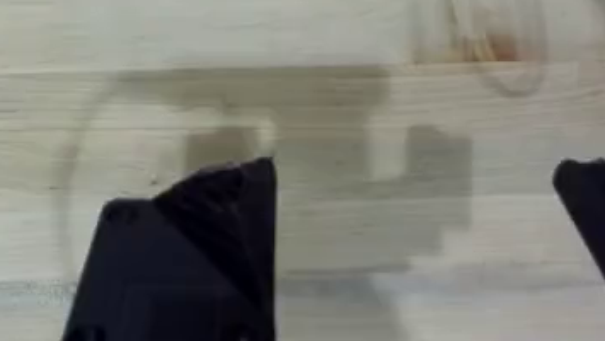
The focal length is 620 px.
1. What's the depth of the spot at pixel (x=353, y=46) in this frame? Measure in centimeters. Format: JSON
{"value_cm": 41.7}
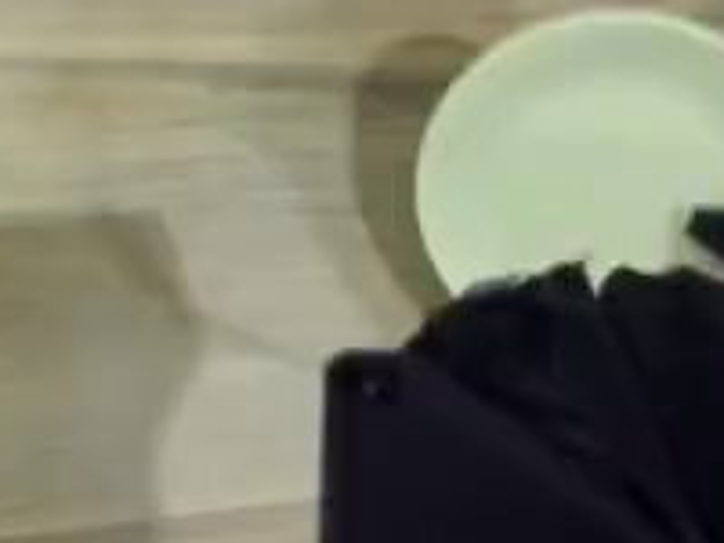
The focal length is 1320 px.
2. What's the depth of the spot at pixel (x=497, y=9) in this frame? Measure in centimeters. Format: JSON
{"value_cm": 45.1}
